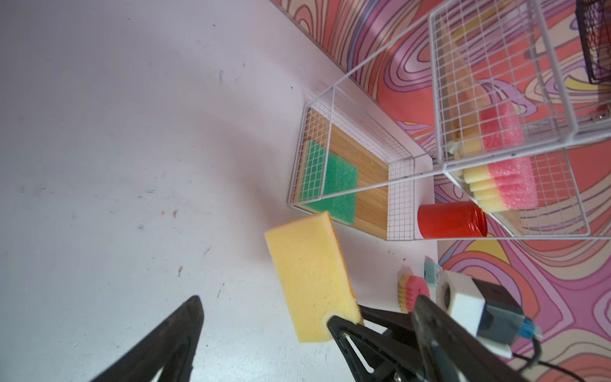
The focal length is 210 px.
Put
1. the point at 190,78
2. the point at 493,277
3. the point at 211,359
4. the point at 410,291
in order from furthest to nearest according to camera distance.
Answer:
the point at 493,277, the point at 410,291, the point at 190,78, the point at 211,359

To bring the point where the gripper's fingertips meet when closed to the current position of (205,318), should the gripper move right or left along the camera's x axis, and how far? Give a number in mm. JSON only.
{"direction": "left", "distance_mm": 124}

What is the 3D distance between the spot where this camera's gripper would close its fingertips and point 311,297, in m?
0.14

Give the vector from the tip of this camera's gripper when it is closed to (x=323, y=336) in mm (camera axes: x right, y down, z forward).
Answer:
(17, 92, 123)

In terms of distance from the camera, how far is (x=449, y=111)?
0.670 ft

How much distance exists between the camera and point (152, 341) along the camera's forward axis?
0.07 m

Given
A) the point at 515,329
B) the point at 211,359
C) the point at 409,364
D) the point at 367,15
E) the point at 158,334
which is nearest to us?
the point at 158,334

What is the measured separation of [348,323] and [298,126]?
0.32m

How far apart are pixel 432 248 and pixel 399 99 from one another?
0.47m

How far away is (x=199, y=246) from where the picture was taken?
269 millimetres

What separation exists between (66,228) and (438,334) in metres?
0.30

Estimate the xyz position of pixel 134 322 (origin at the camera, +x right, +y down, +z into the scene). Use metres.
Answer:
(-0.178, 0.131, 0.220)

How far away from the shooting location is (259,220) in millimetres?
327

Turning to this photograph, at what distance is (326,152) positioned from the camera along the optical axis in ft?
1.06

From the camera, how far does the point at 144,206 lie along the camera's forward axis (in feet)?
0.79

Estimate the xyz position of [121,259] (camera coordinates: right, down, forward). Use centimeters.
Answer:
(-19.2, 7.0, 22.1)

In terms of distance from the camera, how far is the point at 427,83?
1.924ft

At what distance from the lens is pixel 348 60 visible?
554 mm

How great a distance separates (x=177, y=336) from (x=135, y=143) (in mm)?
244

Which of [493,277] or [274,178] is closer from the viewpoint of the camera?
[274,178]

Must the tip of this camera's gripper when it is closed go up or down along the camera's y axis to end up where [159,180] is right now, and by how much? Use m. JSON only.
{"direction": "up", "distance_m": 0.058}

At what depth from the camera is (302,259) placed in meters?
0.22

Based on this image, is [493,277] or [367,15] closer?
[367,15]

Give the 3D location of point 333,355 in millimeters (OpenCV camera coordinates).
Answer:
(48, 278, 377)

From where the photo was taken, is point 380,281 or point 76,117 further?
point 380,281
